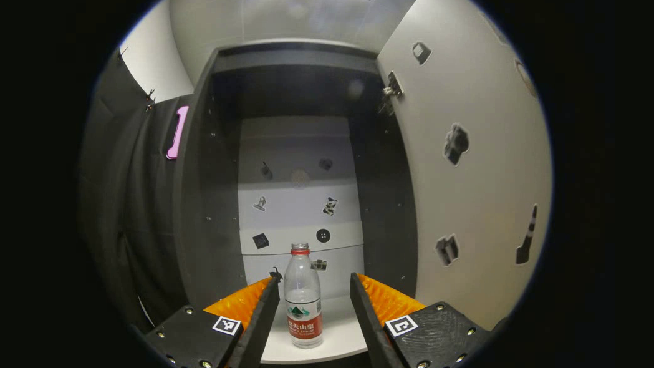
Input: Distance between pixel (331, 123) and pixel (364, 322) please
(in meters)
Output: 0.612 meters
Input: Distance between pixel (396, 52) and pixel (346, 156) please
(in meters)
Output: 0.374 meters
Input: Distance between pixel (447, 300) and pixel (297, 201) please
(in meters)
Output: 0.443 meters
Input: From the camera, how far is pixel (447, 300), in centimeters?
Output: 19.7 centimeters
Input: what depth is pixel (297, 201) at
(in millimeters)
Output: 528 millimeters
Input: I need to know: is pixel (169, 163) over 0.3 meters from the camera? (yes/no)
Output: Yes
